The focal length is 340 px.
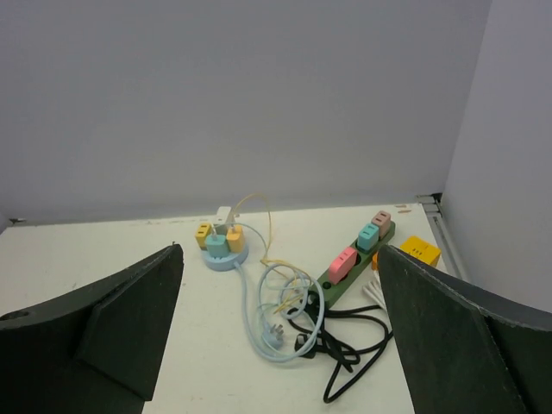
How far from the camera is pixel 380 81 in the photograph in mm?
647

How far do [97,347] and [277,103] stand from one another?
0.656 metres

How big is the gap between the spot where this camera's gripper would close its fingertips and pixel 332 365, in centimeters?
47.1

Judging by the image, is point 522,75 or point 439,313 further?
point 522,75

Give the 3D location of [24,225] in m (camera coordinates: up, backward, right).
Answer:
(-0.036, -0.929, -0.716)

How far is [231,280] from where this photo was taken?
2.301 ft

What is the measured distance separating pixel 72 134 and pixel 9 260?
362 mm

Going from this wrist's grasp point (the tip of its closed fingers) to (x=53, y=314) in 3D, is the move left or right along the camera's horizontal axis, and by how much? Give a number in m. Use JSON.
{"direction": "left", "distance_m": 0.049}

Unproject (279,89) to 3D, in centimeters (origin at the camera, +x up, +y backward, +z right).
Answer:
(24.2, -66.6, -0.8)

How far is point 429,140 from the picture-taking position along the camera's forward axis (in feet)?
2.390

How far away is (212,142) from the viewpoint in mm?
753

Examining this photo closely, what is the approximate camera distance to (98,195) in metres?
0.876

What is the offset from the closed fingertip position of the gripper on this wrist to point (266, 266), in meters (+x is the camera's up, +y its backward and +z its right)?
(-0.097, -0.569, -0.032)

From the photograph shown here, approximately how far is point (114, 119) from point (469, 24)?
710mm

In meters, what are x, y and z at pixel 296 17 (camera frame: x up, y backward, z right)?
(0.335, -0.578, 0.023)

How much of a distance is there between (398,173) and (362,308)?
344 mm

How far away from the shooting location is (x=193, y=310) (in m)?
0.660

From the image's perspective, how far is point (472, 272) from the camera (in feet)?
2.230

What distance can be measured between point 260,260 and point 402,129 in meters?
0.411

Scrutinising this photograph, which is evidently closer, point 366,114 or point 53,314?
point 53,314

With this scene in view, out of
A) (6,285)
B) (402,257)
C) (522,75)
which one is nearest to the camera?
(402,257)

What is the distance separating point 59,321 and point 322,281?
1.938 feet

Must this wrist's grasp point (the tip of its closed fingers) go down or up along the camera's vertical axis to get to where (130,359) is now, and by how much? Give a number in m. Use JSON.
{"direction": "down", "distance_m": 0.025}

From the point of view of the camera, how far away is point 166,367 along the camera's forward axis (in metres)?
0.580

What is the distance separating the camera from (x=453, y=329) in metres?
0.084

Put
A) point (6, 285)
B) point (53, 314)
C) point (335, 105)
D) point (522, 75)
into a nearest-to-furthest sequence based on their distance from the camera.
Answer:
point (53, 314) → point (522, 75) → point (335, 105) → point (6, 285)

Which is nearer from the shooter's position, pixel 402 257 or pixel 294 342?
pixel 402 257
